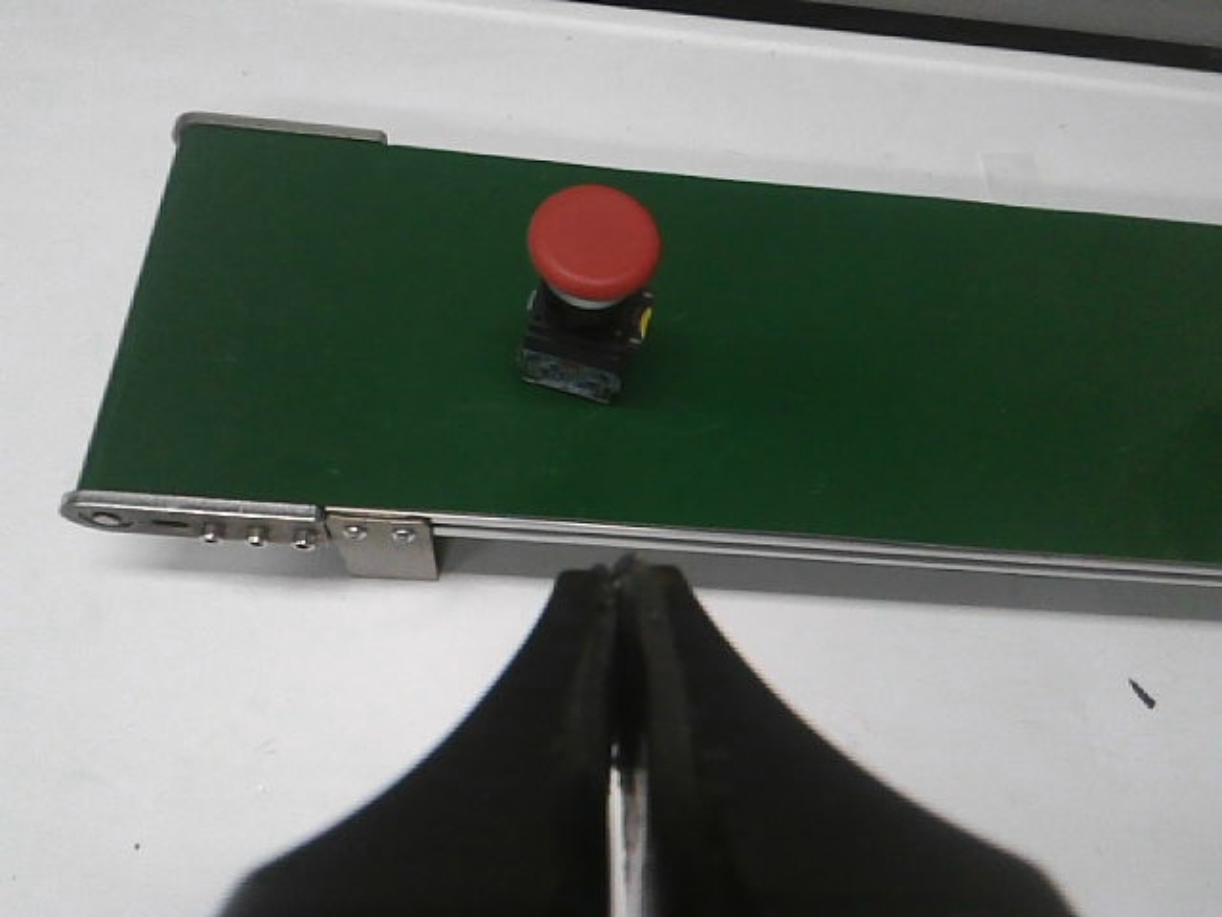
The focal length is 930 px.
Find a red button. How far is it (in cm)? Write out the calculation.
Location: (592, 237)
Edge pixels: (530, 222), (658, 262)
Size in the image = √((658 − 530)² + (262 − 222)²) = 134 px
Physical size ≈ 3.8 cm
Distance from the camera = focal length × physical size ÷ size in the image = 930 × 3.8 ÷ 134 = 26.4 cm
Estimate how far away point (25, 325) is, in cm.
38.8
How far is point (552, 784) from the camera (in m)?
0.070
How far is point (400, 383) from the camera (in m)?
0.322
